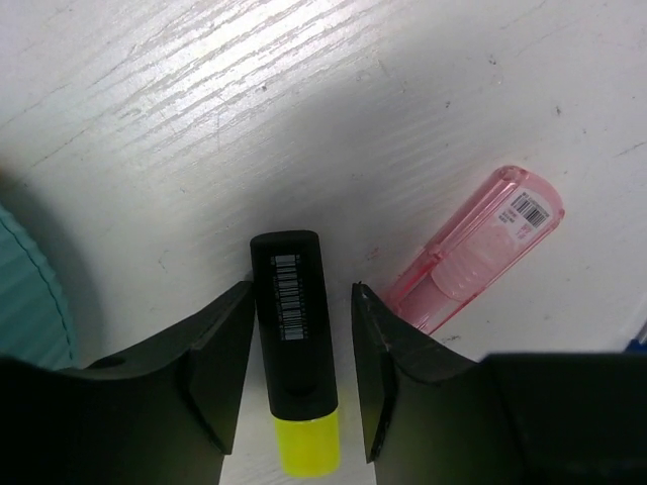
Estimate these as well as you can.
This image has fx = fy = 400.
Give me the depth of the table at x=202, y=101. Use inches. 5.0
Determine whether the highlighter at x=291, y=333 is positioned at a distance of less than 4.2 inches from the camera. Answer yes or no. No.
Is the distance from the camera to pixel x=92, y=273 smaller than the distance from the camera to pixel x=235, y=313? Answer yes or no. No.
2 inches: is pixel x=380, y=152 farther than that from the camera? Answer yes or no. Yes.
